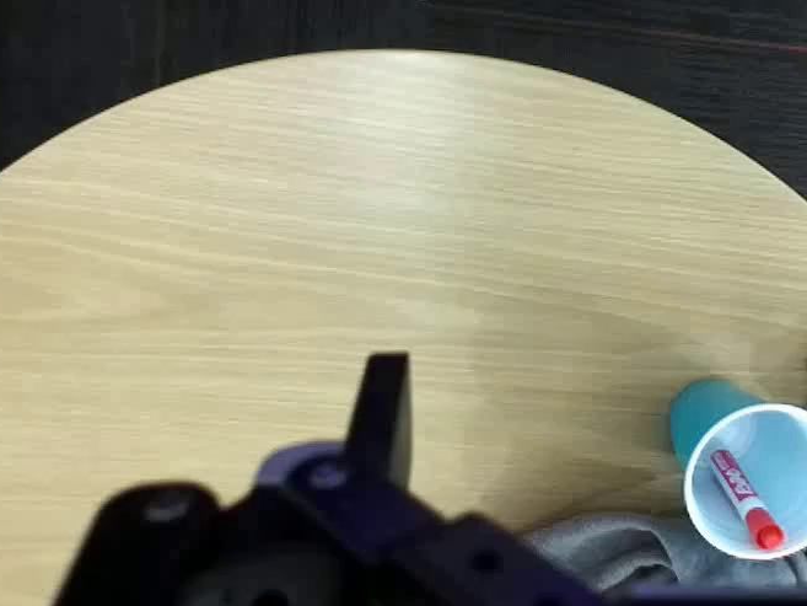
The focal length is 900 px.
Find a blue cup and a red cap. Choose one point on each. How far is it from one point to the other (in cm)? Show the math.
Blue cup: at (711, 398), depth ≈ 61.2 cm
Red cap: at (765, 531), depth ≈ 53.1 cm
Offset in the image plane ≈ 6.9 cm
Depth offset = 61.2 - 53.1 = 8.1 cm
Distance = sqrt(offset in the image plane^2 + depth offset^2) = sqrt(6.9^2 + 8.1^2) = 10.6 cm
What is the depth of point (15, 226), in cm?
60.8
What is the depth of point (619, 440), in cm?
65.5
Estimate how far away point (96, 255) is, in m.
0.614
